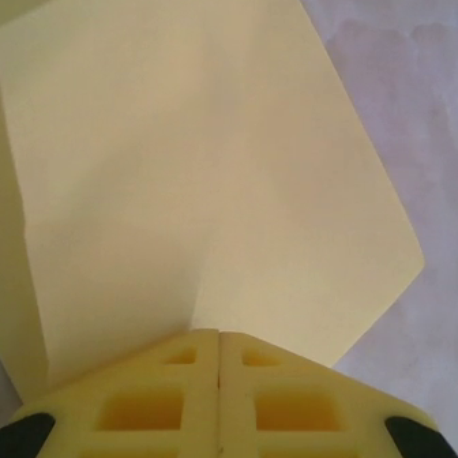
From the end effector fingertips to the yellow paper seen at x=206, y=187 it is 32 millimeters.
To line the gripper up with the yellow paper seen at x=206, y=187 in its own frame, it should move 3 millimeters left and 21 millimeters up.
